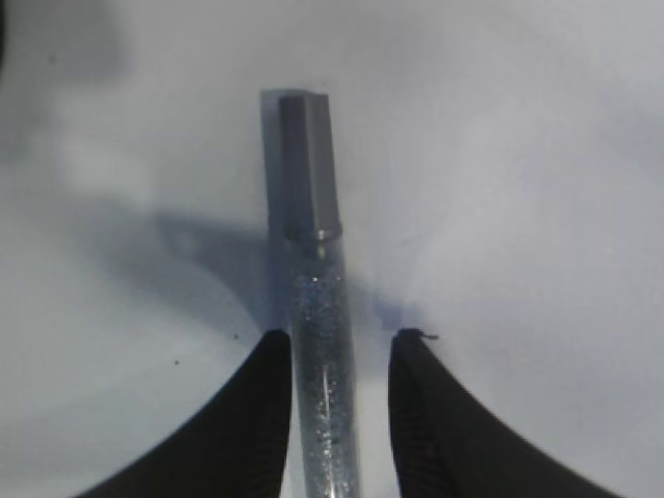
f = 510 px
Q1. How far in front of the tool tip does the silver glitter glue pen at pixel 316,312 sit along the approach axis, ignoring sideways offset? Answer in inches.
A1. 0.2

